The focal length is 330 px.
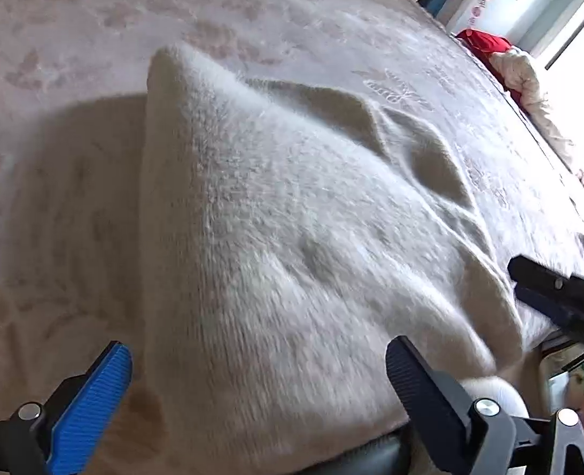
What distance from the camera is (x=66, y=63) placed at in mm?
250

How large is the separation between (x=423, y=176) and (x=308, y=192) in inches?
4.94

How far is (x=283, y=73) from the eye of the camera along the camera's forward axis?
370mm

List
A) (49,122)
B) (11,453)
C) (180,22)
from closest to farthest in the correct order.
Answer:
1. (11,453)
2. (49,122)
3. (180,22)

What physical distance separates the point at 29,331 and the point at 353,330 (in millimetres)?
178

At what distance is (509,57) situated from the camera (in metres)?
1.350

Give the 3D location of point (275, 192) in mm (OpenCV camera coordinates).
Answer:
(-8, -23, 168)

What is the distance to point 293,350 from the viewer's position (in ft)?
0.433

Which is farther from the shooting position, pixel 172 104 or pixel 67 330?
pixel 172 104

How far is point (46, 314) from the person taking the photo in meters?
0.149

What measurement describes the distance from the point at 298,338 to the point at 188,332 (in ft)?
0.151

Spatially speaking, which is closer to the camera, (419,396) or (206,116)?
(419,396)

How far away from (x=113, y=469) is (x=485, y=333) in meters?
0.255

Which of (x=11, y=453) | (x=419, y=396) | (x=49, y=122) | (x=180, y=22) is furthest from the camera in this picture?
(x=180, y=22)

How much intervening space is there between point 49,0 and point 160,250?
49.9 centimetres

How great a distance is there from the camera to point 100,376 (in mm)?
81

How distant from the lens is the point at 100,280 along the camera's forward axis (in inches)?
6.83

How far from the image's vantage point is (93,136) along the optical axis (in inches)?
8.63

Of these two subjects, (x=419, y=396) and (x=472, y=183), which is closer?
(x=419, y=396)

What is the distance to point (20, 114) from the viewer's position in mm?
201

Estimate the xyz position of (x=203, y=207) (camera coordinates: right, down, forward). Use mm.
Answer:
(-40, -14, 149)

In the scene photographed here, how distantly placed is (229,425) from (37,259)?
153 mm

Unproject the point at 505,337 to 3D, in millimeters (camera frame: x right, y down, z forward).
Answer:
(162, 71, 203)
